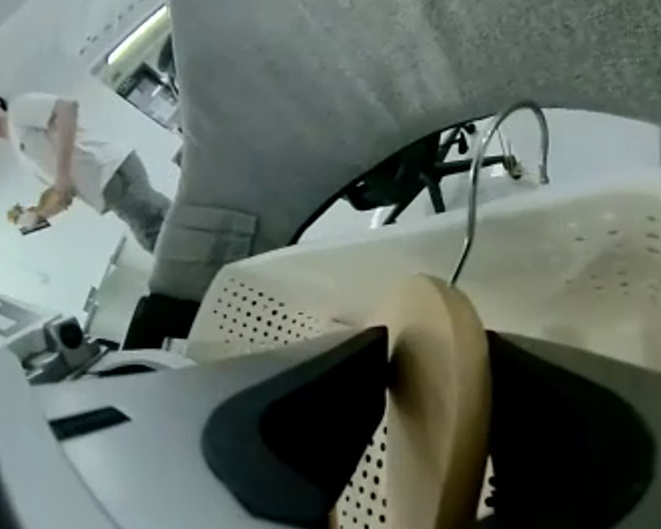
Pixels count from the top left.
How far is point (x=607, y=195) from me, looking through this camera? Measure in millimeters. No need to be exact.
It's 53 mm away.
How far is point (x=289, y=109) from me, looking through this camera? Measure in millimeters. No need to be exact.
It's 236 mm away.
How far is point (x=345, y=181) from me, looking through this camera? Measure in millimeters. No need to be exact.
It's 279 mm away.
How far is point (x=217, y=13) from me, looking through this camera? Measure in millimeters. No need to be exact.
It's 193 mm away.
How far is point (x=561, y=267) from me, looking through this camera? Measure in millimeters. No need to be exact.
It's 95 mm away.
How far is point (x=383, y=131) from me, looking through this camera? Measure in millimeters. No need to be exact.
It's 223 mm away.
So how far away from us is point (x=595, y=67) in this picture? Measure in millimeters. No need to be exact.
Around 74 mm.
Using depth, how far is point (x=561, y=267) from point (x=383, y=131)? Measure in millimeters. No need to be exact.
I'd say 176 mm.
